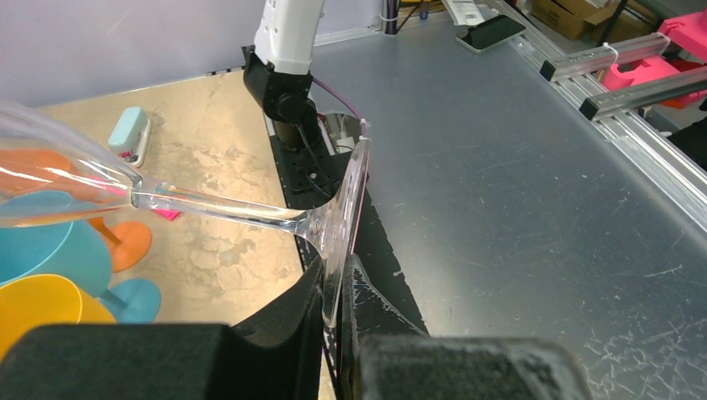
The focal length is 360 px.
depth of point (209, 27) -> It's roughly 66.3 centimetres from the lens.
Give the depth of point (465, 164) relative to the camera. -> It's roughly 53.3 centimetres from the lens.
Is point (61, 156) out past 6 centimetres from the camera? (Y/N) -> Y.
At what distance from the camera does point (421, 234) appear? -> 46.4 centimetres or so.
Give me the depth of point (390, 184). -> I'd say 51.1 centimetres.
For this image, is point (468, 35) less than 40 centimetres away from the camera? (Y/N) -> N.
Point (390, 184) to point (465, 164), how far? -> Around 12.0 centimetres.
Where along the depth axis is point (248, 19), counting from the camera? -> 67.6 centimetres, roughly.
